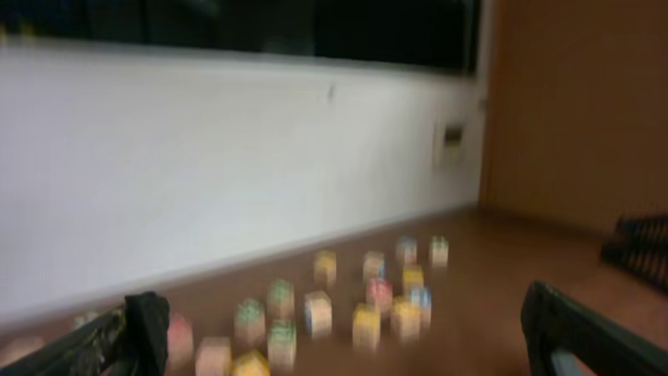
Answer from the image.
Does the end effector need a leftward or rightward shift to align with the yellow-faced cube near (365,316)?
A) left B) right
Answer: B)
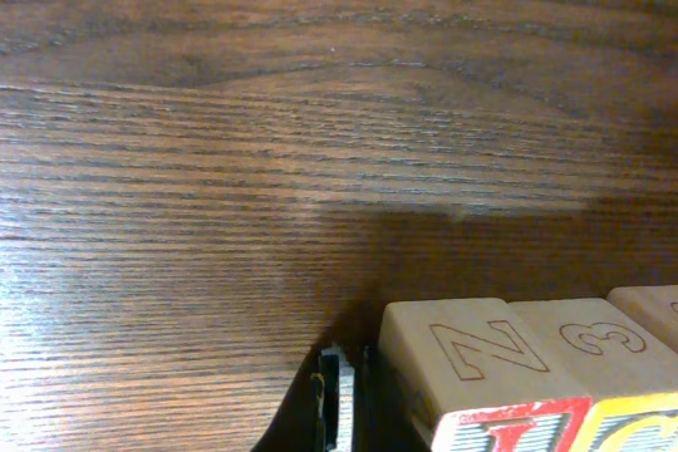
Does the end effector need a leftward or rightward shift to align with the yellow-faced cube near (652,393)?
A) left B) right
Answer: B)
